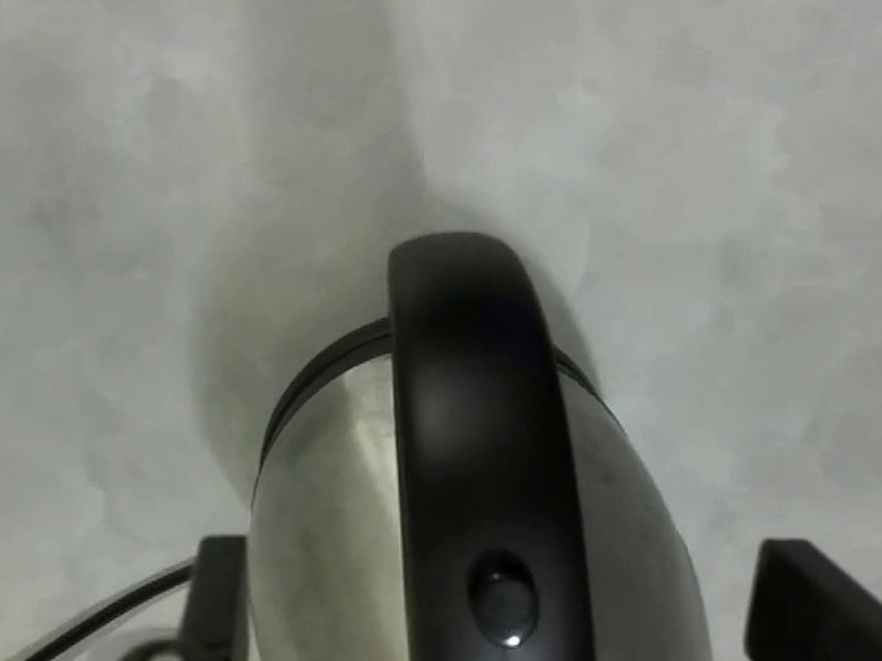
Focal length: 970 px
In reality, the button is 1.4 cm wide.
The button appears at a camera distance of 19.9 cm.
